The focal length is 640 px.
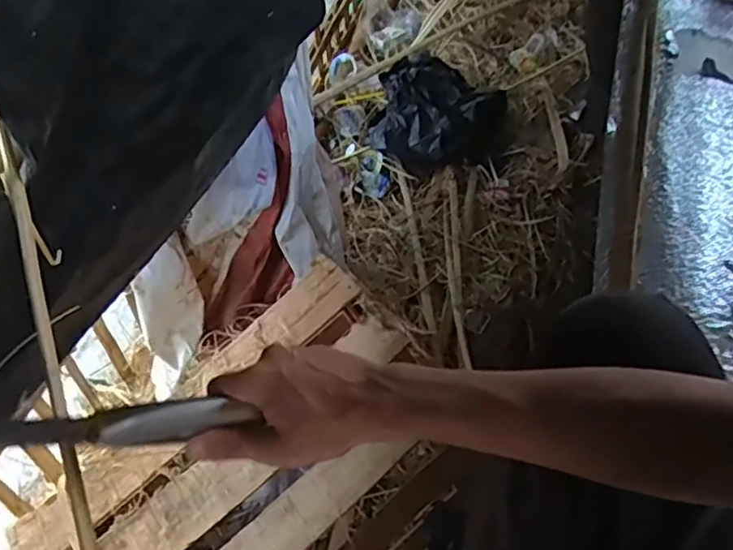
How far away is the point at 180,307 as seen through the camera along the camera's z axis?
3.595 feet

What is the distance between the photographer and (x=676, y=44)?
92.7cm

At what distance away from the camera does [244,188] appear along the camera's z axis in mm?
1007

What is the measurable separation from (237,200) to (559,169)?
798 millimetres

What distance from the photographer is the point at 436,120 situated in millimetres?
1487

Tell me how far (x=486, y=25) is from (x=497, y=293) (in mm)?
863

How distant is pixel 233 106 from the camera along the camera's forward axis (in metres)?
0.752

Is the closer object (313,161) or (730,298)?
(730,298)

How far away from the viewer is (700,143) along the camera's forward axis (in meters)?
0.814

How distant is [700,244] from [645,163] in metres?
0.141

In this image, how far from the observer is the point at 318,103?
1589 mm

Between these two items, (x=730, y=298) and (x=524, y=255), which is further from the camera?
(x=524, y=255)

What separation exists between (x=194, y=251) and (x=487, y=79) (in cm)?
100.0

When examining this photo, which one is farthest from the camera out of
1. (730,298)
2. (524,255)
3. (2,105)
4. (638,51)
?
(524,255)

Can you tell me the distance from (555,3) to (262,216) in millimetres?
1146

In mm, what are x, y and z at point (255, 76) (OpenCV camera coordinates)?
(-131, -232, 747)

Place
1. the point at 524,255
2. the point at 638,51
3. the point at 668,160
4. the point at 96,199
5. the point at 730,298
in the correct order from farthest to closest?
the point at 524,255 > the point at 638,51 > the point at 668,160 > the point at 730,298 > the point at 96,199

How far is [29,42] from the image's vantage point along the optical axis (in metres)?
0.412

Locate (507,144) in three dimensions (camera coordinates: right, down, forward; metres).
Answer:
(0.339, -0.314, 1.553)

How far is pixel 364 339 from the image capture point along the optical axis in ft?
2.981

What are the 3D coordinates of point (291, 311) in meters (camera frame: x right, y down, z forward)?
(-0.113, 0.055, 0.956)

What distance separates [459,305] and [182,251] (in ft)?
1.725

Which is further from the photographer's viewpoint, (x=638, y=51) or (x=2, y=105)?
(x=638, y=51)
